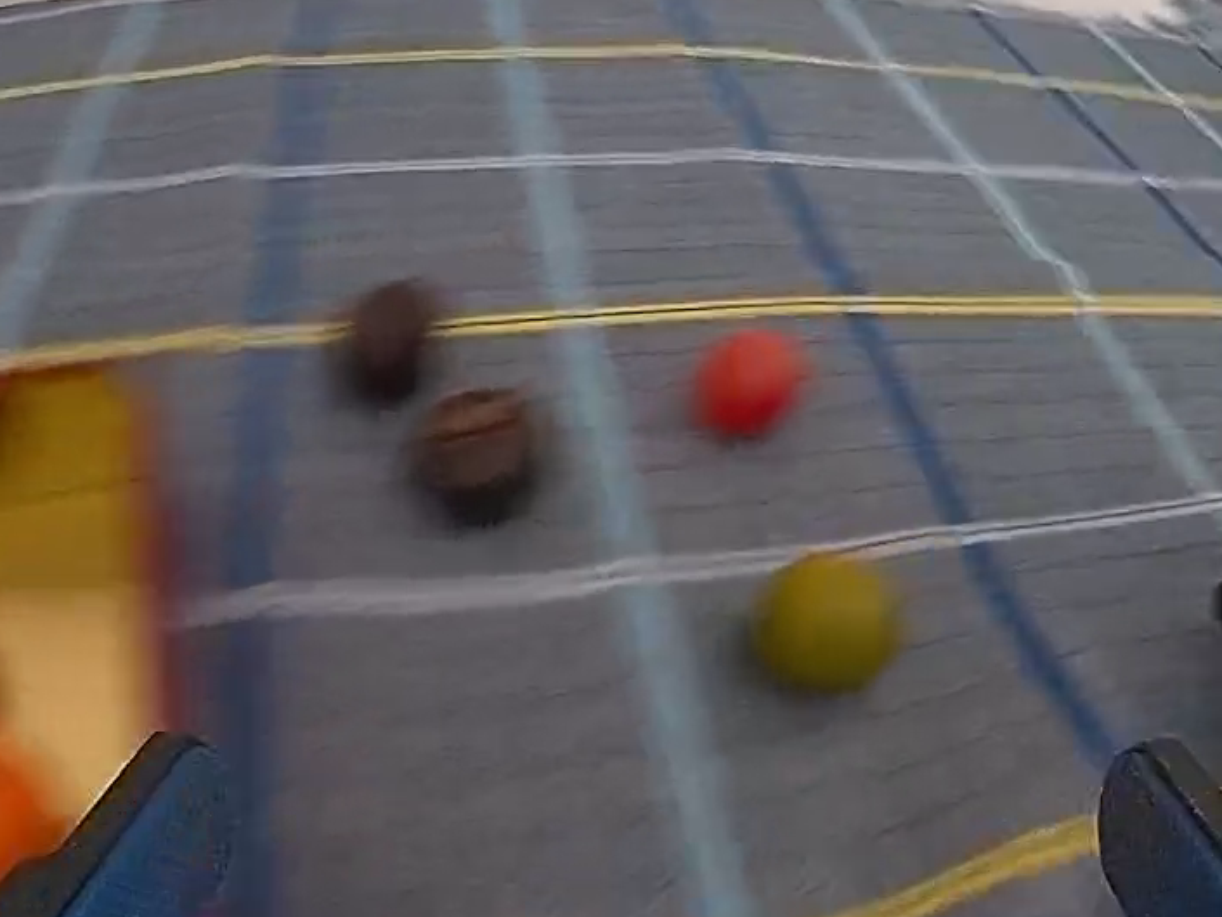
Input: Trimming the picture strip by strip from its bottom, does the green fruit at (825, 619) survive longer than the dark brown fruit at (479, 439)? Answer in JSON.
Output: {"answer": "no"}
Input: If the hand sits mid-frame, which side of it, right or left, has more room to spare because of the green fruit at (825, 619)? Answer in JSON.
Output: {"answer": "left"}
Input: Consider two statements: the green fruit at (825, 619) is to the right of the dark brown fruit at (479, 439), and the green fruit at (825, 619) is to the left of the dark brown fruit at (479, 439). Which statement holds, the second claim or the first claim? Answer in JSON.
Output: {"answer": "the first claim"}
